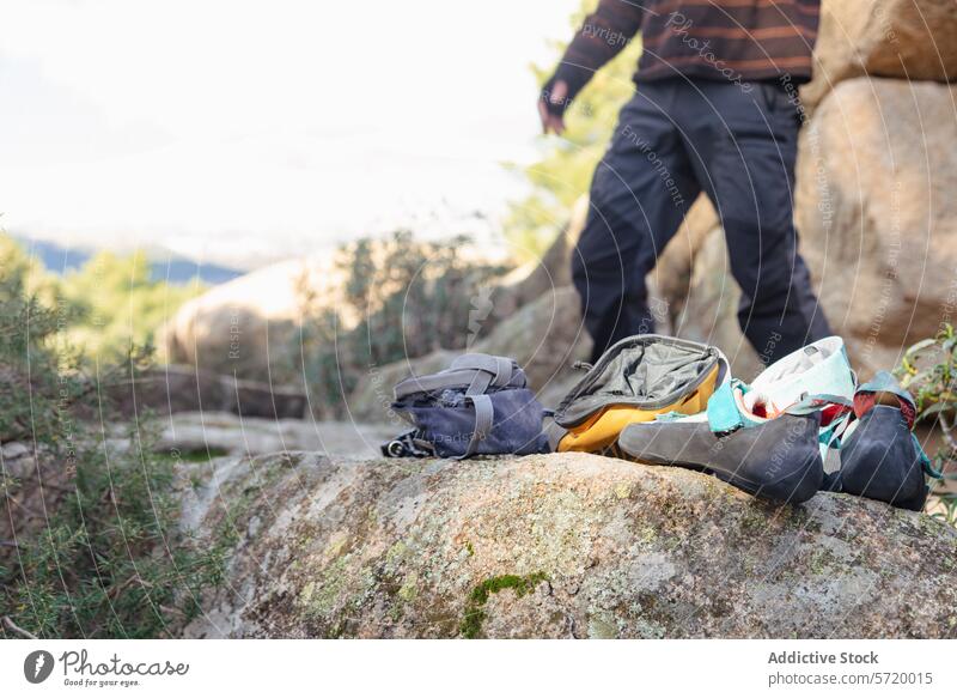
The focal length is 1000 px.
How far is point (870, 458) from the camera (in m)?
2.246
